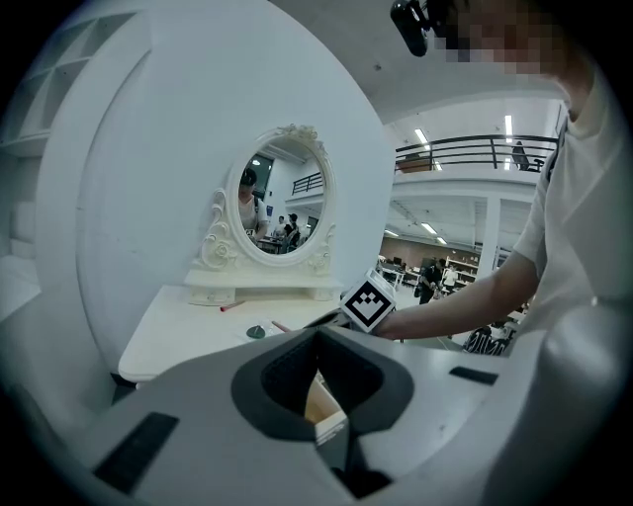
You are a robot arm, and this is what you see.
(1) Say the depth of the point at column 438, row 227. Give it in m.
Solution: 3.93
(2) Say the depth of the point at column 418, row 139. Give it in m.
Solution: 3.57
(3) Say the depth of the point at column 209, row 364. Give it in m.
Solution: 0.05
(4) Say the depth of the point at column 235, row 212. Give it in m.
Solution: 0.55
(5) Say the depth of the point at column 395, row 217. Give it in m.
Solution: 4.09
